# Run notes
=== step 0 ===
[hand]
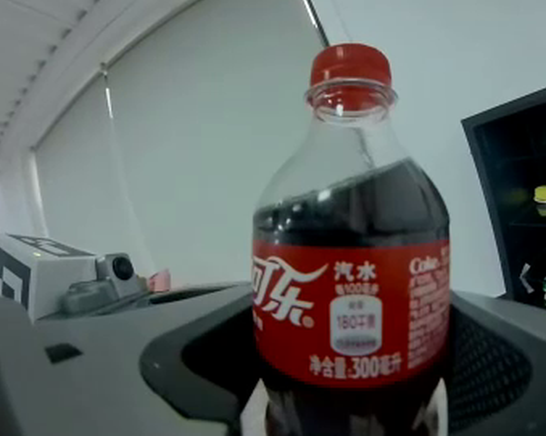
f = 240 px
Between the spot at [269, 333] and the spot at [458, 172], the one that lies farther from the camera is the spot at [458, 172].
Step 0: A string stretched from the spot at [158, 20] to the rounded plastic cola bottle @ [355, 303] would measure 2201 millimetres.
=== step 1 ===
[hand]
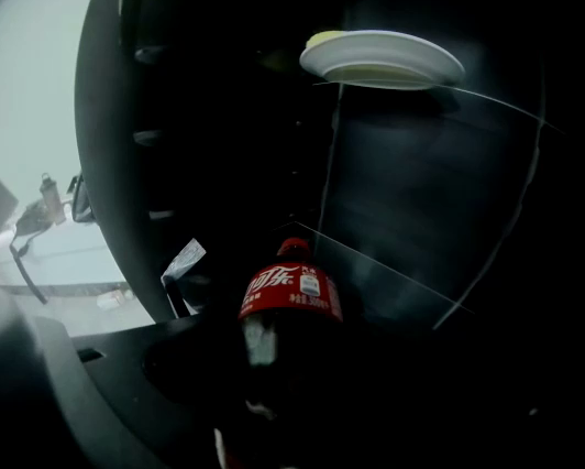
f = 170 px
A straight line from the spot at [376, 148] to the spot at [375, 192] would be 61 millimetres long.
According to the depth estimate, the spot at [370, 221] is 233 millimetres from the camera.
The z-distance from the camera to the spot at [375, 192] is 216 millimetres.
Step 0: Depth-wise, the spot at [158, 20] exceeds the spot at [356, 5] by 611 millimetres.
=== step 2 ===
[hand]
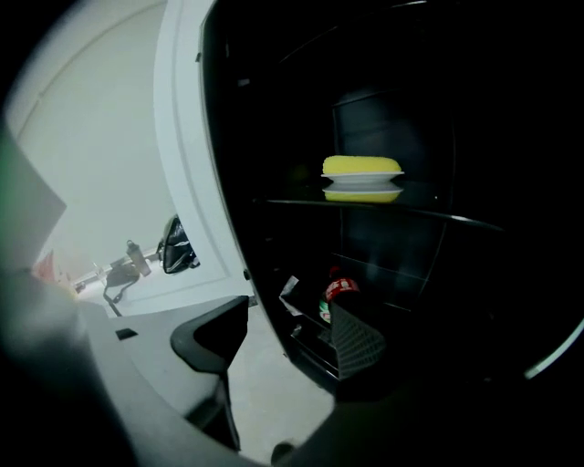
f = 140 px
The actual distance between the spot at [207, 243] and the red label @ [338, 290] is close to 613 millimetres.
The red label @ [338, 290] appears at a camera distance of 207 millimetres.
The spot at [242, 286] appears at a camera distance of 733 millimetres.
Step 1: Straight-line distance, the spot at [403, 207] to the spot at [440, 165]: 69 millimetres.
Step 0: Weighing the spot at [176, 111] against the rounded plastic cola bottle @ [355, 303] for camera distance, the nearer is the rounded plastic cola bottle @ [355, 303].
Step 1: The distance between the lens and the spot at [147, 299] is 153 millimetres.
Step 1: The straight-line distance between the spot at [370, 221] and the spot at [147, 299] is 315 millimetres.
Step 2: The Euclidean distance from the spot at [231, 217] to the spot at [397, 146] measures 343 millimetres.
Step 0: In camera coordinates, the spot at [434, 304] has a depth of 70 millimetres.
